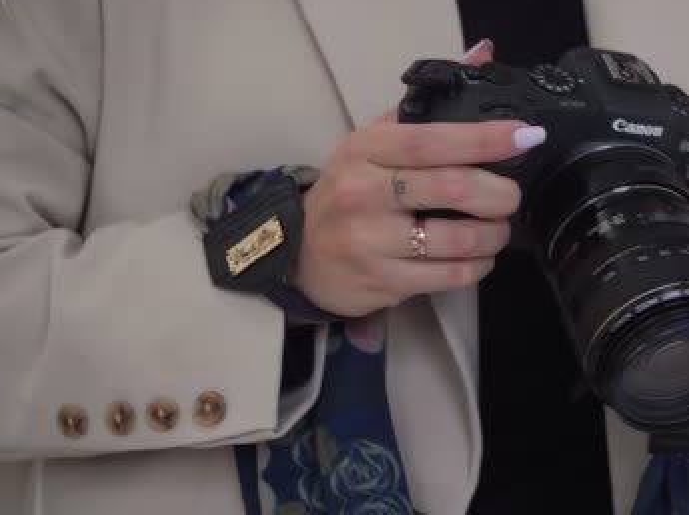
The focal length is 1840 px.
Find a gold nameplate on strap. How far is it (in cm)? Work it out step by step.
Position in the image: (254, 246)
Edge pixels: (228, 268), (280, 224)
Size in the image = √((280 − 228)² + (268 − 224)²) = 68 px
Actual size ≈ 2.7 cm
Depth = focal length × actual size ÷ size in the image = 1840 × 2.7 ÷ 68 = 73.1 cm
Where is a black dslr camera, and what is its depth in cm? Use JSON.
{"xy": [616, 224], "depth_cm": 71.2}
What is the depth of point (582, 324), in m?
0.703
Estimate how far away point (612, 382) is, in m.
0.705
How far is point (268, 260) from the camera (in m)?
0.734
